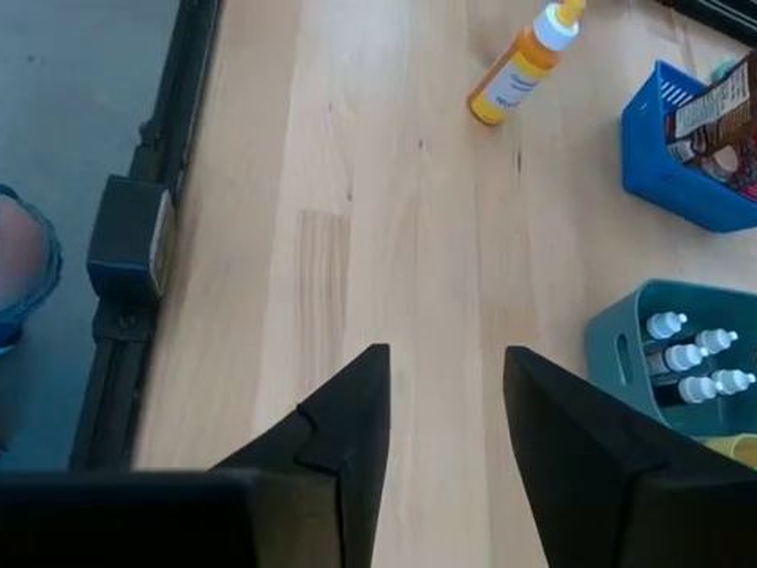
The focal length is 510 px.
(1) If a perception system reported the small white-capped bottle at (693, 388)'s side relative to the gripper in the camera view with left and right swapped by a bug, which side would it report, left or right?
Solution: Left.
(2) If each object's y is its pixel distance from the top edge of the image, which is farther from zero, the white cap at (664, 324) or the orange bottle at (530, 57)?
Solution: The white cap.
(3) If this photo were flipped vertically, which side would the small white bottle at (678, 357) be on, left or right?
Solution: Right.
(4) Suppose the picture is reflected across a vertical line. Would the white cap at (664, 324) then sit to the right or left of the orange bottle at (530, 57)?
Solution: Left.
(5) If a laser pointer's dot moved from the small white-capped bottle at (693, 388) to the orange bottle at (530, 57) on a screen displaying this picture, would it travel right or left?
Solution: Left.
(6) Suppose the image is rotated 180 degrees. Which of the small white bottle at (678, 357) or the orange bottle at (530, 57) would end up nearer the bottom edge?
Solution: The orange bottle.
